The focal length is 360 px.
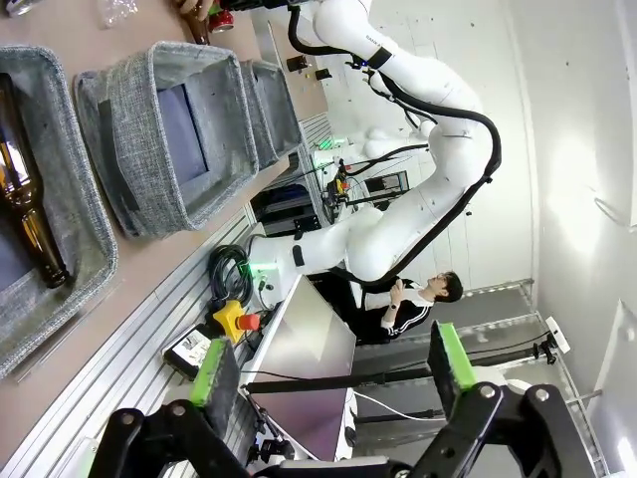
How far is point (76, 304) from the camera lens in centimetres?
23.2

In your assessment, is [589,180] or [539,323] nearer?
[589,180]

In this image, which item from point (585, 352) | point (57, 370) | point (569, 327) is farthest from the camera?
point (569, 327)

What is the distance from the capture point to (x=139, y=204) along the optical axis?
0.367m

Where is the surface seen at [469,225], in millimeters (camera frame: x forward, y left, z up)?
(3306, -1471, 185)

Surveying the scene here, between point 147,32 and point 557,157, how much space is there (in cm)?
292.8

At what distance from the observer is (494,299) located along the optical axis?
3.540 metres

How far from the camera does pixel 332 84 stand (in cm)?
292.4

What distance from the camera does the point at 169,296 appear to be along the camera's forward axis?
662 mm

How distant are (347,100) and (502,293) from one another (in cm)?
258.0

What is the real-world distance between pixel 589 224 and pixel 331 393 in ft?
7.356

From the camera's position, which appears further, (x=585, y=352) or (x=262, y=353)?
(x=585, y=352)

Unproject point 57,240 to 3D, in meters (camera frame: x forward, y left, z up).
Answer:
(0.282, 0.249, 0.004)

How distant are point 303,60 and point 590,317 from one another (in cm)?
275.4

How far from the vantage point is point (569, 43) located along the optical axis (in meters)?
1.676

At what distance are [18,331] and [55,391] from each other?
7.7cm

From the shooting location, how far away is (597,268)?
203.5 cm

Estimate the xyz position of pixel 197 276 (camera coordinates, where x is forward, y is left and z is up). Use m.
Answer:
(0.767, 0.267, -0.070)

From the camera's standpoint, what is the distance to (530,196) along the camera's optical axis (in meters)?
3.030

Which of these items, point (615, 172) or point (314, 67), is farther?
point (314, 67)

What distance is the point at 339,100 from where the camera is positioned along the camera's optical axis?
2.983m

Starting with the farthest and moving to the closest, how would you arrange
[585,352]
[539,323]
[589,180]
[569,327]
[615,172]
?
[539,323]
[569,327]
[585,352]
[589,180]
[615,172]

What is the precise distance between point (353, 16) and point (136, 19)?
350 mm
